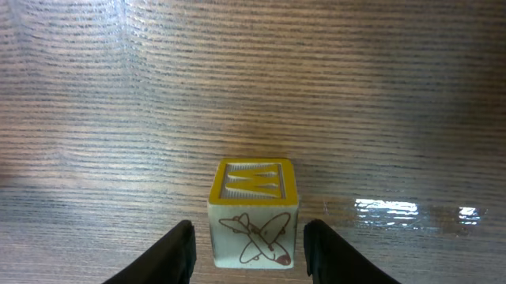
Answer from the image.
check: width of the cube at <254, 200> < 1.2 centimetres? Answer yes or no.
No
The cube at <254, 200> — real length?
It comes to about 4.1 centimetres.
